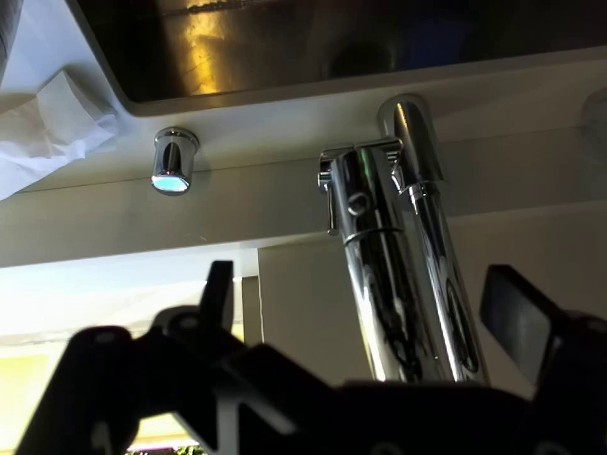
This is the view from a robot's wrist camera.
<question>How far back from the lens is the chrome cap near [174, 158]? Measure in cm. Round it. Reply in plain English.</question>
<answer>Roughly 47 centimeters from the viewpoint.</answer>
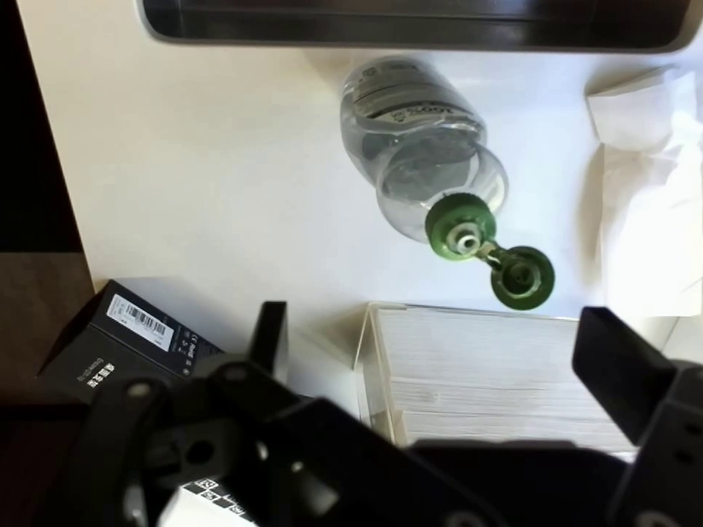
<question>How far back from the lens is the bottle near [410, 109]? Measure in cm. Round it. Reply in plain English.</question>
<answer>Roughly 30 centimeters from the viewpoint.</answer>
